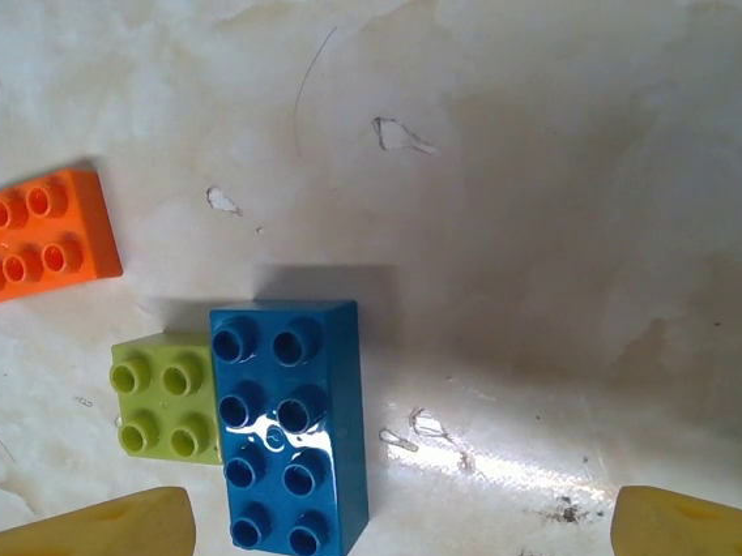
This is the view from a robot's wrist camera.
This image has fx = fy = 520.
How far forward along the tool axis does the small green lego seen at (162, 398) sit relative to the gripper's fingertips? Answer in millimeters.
Around 42 millimeters.

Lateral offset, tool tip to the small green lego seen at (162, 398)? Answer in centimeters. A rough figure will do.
Left by 6 centimeters.

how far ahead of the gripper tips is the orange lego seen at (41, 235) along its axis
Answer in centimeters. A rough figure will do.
Around 8 centimeters.

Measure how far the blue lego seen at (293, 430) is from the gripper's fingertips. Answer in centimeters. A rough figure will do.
Around 4 centimeters.

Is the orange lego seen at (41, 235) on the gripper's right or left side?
Left.

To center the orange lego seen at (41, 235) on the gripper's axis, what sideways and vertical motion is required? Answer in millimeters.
Left by 105 millimeters, up by 30 millimeters.

